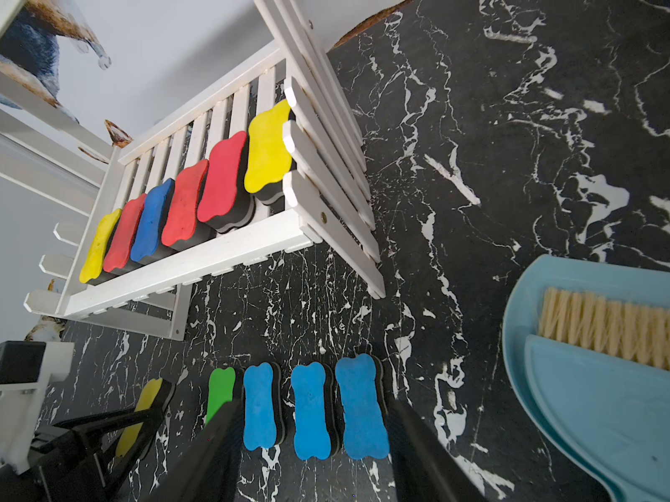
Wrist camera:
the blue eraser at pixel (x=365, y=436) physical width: 1.2 in
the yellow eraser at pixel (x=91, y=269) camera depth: 10.4 in
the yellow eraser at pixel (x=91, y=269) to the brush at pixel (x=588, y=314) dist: 15.8 in
